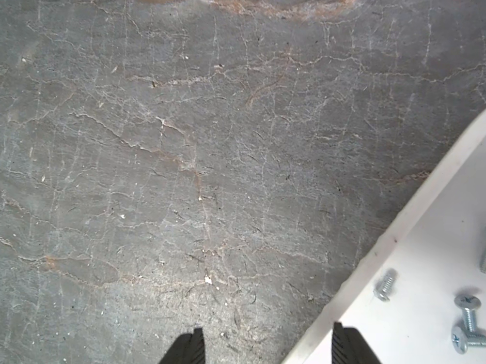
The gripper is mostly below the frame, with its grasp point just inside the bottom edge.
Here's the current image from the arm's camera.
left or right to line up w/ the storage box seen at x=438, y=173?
Right
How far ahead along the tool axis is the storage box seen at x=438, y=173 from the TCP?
4.4 centimetres
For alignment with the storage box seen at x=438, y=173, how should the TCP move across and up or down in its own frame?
6.1 centimetres right; 3.5 centimetres up
